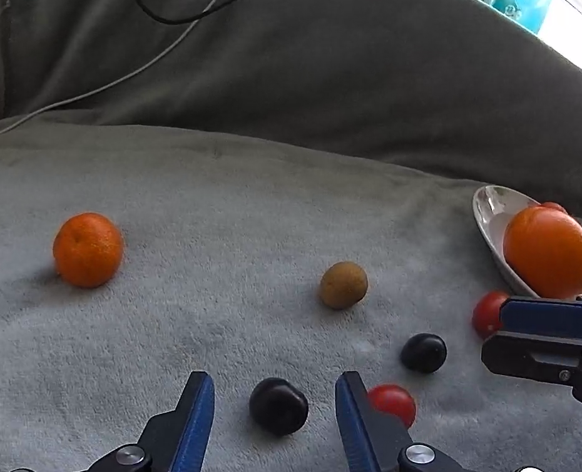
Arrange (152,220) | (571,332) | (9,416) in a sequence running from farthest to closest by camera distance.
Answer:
(152,220), (571,332), (9,416)

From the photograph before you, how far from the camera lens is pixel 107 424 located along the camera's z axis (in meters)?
0.12

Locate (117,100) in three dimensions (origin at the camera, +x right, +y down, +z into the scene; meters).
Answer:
(-0.155, -0.128, 0.312)

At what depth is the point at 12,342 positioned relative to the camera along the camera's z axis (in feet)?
0.44

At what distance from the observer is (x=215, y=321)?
6.99 inches

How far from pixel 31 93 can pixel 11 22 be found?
7.8cm

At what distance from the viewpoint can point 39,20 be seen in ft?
0.78

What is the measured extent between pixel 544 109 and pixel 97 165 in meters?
0.46

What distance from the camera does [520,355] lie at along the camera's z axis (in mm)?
132

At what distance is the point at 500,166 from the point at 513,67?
0.415 ft

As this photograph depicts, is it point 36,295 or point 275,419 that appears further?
point 36,295

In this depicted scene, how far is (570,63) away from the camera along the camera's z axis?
0.34 m

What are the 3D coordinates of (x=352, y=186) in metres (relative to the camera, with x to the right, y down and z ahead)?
(0.049, -0.040, 0.305)

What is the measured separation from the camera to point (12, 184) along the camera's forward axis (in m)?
0.21

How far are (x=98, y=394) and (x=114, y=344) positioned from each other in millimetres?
25

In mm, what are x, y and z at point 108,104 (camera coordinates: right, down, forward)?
(-164, -125, 311)

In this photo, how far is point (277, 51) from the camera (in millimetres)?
307

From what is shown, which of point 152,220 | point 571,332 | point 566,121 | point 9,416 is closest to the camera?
point 9,416

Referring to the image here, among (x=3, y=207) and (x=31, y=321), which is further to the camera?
(x=3, y=207)

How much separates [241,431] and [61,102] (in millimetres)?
316

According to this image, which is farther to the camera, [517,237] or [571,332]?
[517,237]

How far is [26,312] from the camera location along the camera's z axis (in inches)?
5.83

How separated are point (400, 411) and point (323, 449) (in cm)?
3.6
